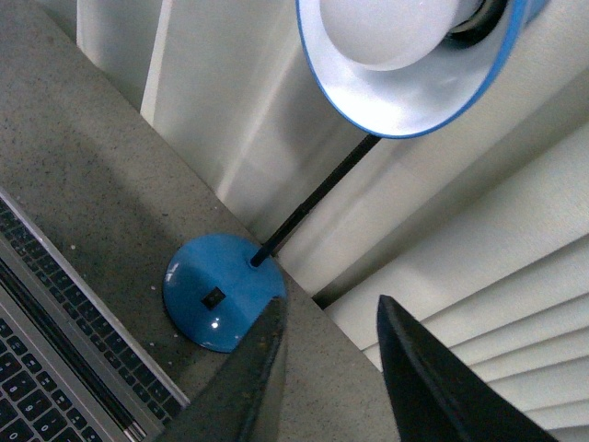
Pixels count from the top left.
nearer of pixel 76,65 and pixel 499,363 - Pixel 499,363.
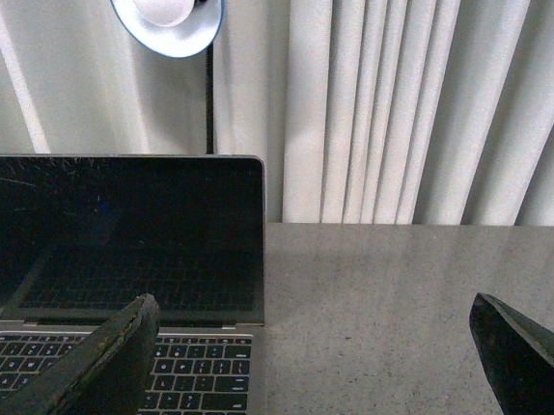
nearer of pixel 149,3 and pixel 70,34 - Pixel 149,3.
